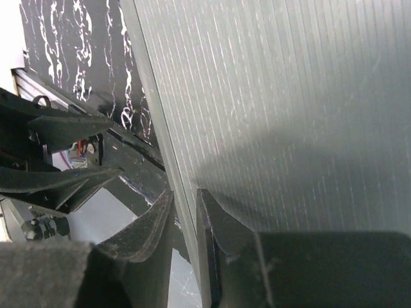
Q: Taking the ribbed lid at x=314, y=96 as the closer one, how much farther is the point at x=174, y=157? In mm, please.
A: 52 millimetres
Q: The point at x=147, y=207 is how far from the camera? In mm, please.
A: 436 millimetres
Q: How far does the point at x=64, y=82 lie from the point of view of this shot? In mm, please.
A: 509 millimetres
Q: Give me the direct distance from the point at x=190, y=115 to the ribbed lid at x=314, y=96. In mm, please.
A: 64 millimetres
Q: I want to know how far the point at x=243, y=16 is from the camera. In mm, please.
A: 122 millimetres
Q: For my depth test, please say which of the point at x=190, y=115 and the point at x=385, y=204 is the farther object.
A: The point at x=190, y=115
